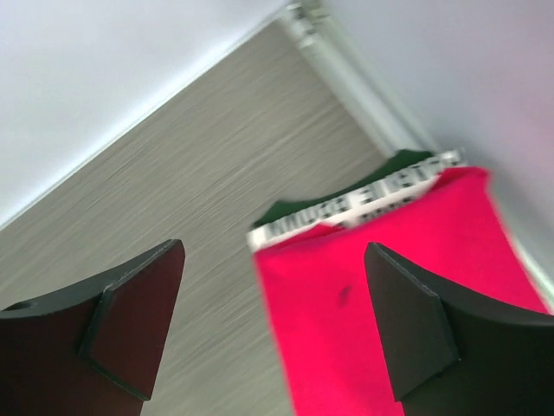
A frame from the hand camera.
1. What is the distance between the camera and the cream t-shirt seen at column 345, row 208? Round it.
35 centimeters
2. If I'm looking through this camera, how far away is the surface at column 441, row 77? Round it.
31 centimeters
3. I need to know if the surface at column 130, row 320 is closer than 5.3 centimeters to the camera. Return a boolean.
False
4. Let me know the depth of the surface at column 404, row 373. Round it.
10 centimeters
5. How big is the depth gap between the surface at column 196, row 308 and the surface at column 509, row 279? Round it.
12 centimeters
